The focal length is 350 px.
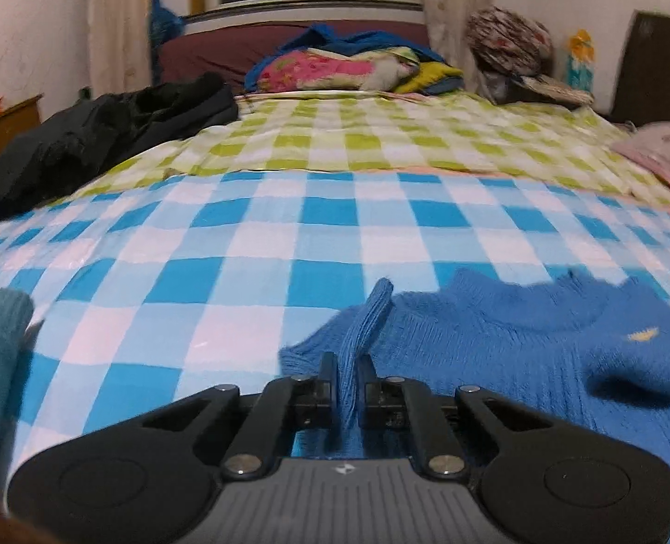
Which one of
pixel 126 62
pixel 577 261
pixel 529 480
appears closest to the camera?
pixel 529 480

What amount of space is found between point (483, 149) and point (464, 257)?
1.145ft

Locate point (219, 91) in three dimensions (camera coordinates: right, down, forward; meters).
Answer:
(-0.270, -0.421, 0.699)

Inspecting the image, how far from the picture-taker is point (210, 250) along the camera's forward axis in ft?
0.936

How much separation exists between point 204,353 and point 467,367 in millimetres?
152

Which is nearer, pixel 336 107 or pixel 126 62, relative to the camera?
pixel 336 107

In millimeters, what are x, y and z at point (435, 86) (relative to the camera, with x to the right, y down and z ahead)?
(474, -890, 1438)

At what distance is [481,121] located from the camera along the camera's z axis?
0.720 metres

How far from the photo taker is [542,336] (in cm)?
19.3

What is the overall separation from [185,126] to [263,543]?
0.763 metres

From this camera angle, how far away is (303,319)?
0.222 m

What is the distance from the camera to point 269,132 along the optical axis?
584 millimetres

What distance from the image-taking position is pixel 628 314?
0.657ft

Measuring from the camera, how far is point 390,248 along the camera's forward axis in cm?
29.3

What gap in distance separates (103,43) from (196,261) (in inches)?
82.29

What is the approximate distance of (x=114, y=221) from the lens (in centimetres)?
35.1

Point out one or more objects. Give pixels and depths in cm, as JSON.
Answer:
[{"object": "small blue knitted sweater", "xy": [518, 353], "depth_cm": 17.7}, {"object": "blue-and-white checked cloth", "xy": [267, 255], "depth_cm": 27.8}, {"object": "black jacket", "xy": [100, 140], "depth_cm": 48.1}, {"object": "green checked cloth", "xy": [387, 140], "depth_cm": 53.9}]

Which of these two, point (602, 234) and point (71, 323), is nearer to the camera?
point (71, 323)
